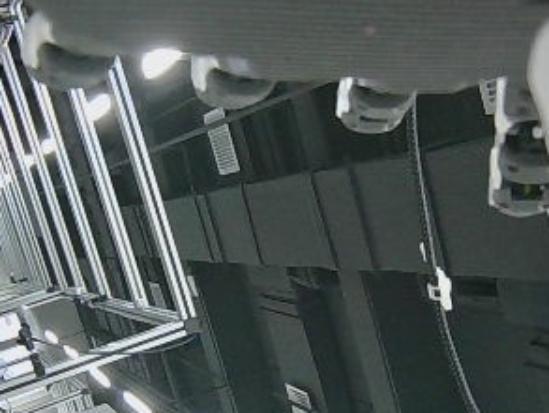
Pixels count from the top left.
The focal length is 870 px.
- est. distance the spot at (60, 76) to the spot at (385, 27) (mm): 78
- the spot at (459, 36) depth value (mm): 108
- foreground pick, the spot at (128, 27) vs the spot at (60, 76): spot at (128, 27)
- measured depth of the spot at (385, 27) (mm): 107
- range to the spot at (280, 36) (mm): 112
- the spot at (385, 61) distance from viewpoint (mm): 117
